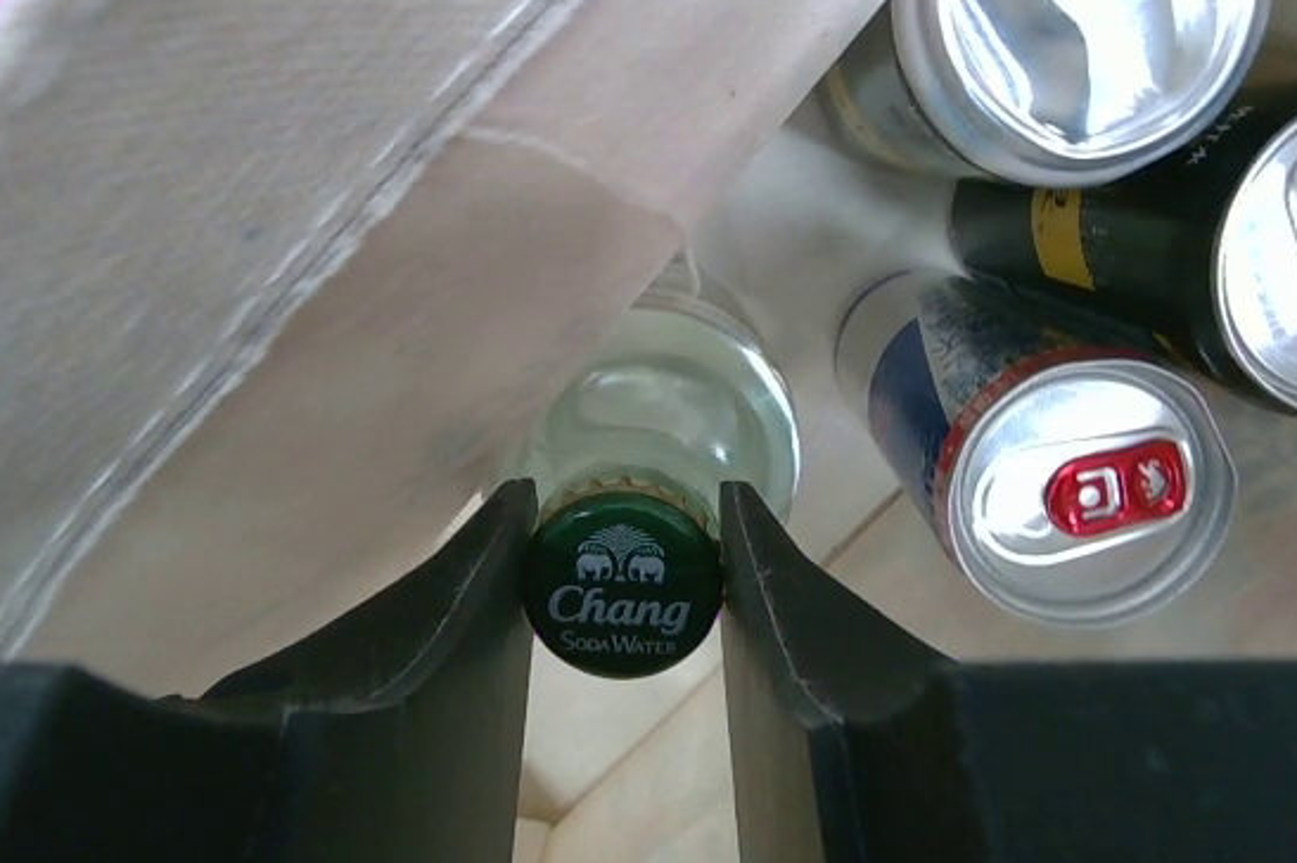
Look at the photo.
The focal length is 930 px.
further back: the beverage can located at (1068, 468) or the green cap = The beverage can.
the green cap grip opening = 2.1cm.
